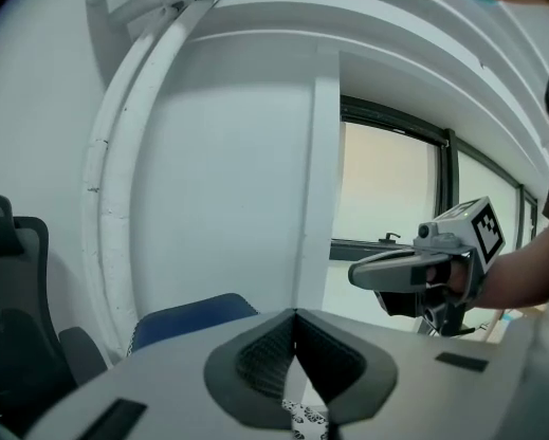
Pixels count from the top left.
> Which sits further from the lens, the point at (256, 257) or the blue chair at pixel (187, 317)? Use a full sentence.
In terms of distance to the camera, between the blue chair at pixel (187, 317) and the point at (256, 257) the larger belongs to the point at (256, 257).
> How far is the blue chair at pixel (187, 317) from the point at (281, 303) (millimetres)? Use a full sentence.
The vector from the blue chair at pixel (187, 317) to the point at (281, 303) has a length of 338 millimetres.
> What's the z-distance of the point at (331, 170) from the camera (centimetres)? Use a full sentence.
The point at (331, 170) appears at a camera distance of 50 centimetres.
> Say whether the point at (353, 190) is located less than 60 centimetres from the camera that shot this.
no
